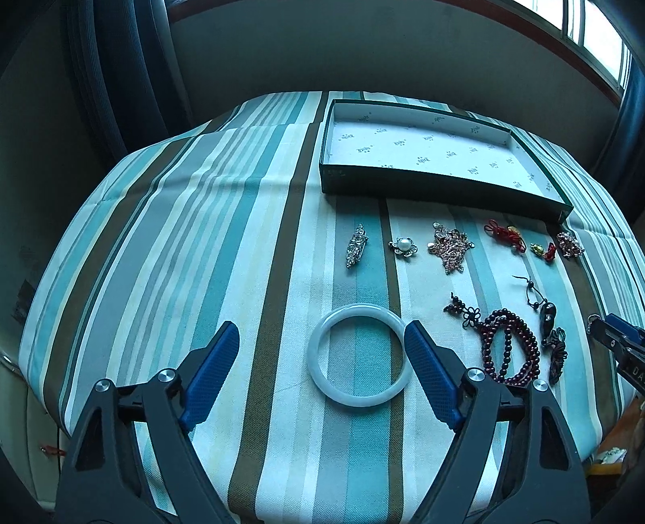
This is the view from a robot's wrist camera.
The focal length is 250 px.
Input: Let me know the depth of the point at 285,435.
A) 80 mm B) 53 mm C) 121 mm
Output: C
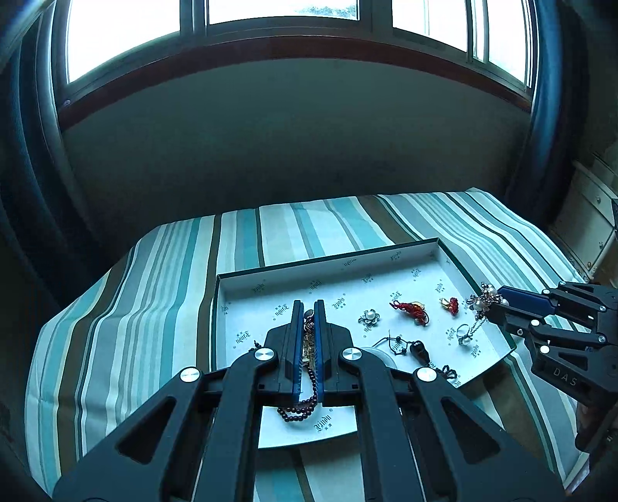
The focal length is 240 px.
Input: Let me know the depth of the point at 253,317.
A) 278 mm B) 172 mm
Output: A
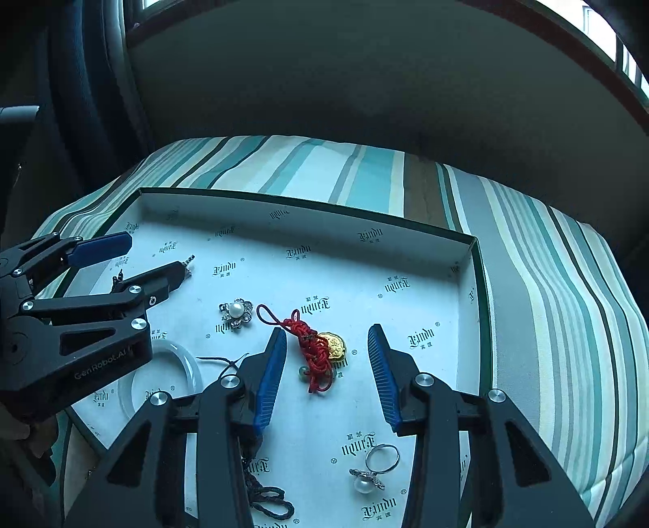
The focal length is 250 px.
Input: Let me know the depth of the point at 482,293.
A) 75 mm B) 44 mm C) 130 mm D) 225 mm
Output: C
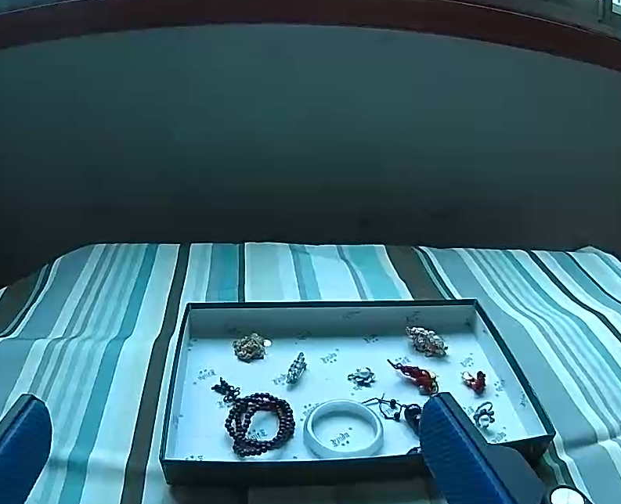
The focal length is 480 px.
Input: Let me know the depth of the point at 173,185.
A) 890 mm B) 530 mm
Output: A
